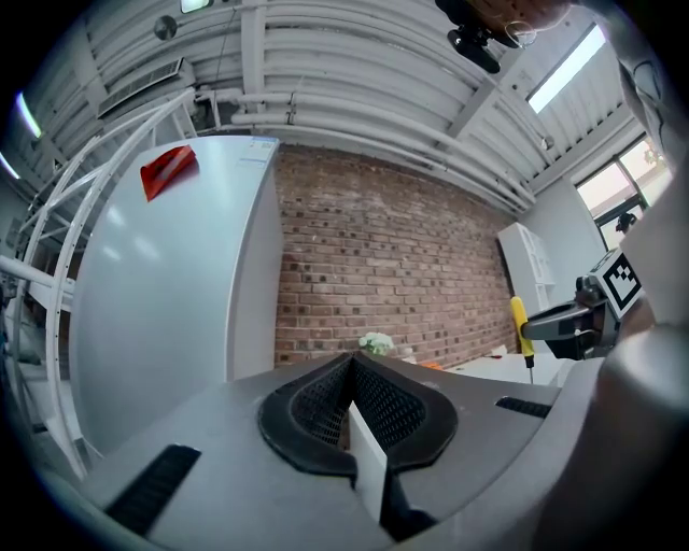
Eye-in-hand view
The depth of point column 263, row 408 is five centimetres.
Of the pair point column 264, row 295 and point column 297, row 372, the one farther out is point column 264, row 295.
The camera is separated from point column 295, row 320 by seventy-nine centimetres.
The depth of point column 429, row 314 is ninety-eight centimetres.
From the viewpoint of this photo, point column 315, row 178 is one hundred ten centimetres away.
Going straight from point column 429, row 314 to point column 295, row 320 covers eighty-one centimetres.
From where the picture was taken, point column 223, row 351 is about nineteen centimetres away.
